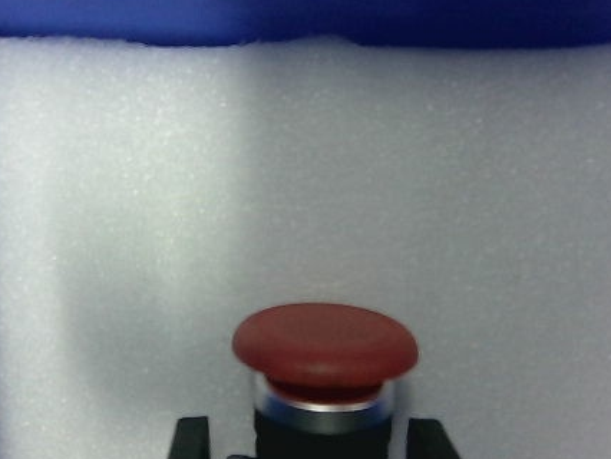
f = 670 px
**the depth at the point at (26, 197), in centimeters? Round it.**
15 cm

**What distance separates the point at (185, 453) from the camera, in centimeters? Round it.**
13 cm

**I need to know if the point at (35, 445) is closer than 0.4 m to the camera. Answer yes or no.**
Yes

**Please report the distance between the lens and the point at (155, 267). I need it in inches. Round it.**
6 in

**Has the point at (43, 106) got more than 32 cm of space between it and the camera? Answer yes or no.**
No

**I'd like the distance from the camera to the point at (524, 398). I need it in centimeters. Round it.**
17 cm

